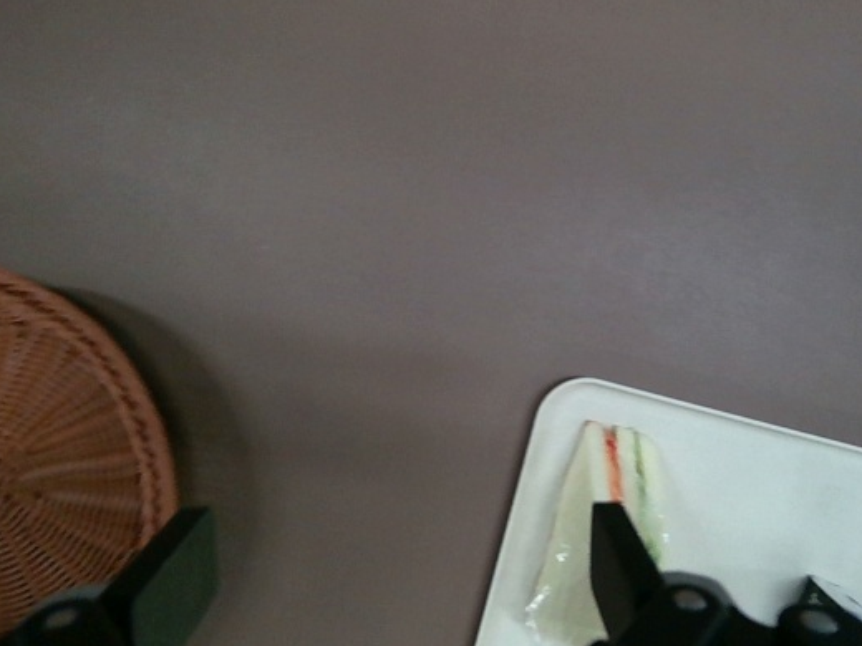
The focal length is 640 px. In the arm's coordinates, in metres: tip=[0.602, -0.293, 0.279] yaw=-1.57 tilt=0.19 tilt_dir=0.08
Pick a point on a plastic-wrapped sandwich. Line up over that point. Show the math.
Plastic-wrapped sandwich: at (615, 466)
Where the gripper would land: (477, 385)
Offset right in the image ~ 0.092 m
Offset up in the image ~ -0.054 m
Image right, in the arm's axes = (cos(yaw), sin(yaw)) = (cos(-1.57), sin(-1.57)) = (0.001, -1.000)
Image up, in the arm's axes = (-sin(yaw), cos(yaw)) = (1.000, 0.001)
Move = offset right * image right + offset up * image up = 0.092 * (0.001, -1.000) + (-0.054) * (1.000, 0.001) = (-0.054, -0.092) m
Goal = tip + move = (0.602, -0.293) + (-0.054, -0.092) = (0.548, -0.385) m
Distance to move = sqrt((-0.054)**2 + (-0.092)**2) = 0.107 m
Lined up already (within 0.02 m)? 0.107 >= 0.02, so no
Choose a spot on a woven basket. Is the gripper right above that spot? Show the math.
Woven basket: at (63, 462)
Where the gripper would land: (477, 385)
Offset right in the image ~ -0.272 m
Offset up in the image ~ -0.047 m
Image right, in the arm's axes = (cos(yaw), sin(yaw)) = (cos(-1.57), sin(-1.57)) = (0.001, -1.000)
Image up, in the arm's axes = (-sin(yaw), cos(yaw)) = (1.000, 0.001)
Move = offset right * image right + offset up * image up = -0.272 * (0.001, -1.000) + (-0.047) * (1.000, 0.001) = (-0.047, 0.272) m
Goal = tip + move = (0.602, -0.293) + (-0.047, 0.272) = (0.555, -0.021) m
Distance to move = sqrt((-0.047)**2 + 0.272**2) = 0.276 m
Lined up (within 0.02 m)? 0.276 >= 0.02, so no
